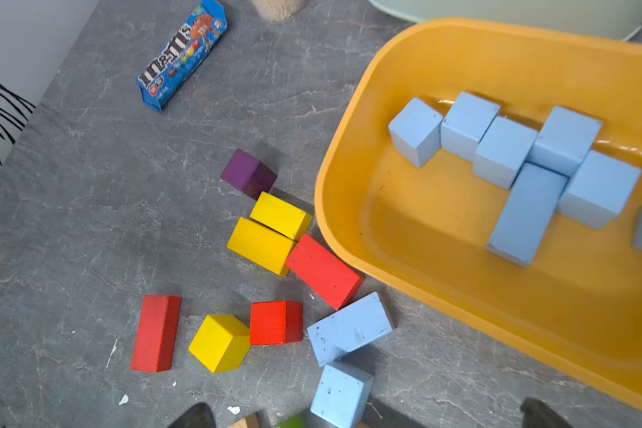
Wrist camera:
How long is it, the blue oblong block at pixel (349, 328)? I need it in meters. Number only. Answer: 0.060
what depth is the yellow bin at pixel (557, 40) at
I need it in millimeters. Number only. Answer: 178
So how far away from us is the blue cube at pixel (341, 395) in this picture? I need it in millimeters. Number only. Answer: 201
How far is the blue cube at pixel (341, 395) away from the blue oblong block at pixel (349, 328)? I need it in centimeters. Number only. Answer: 4.2
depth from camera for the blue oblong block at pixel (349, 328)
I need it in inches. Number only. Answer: 8.8
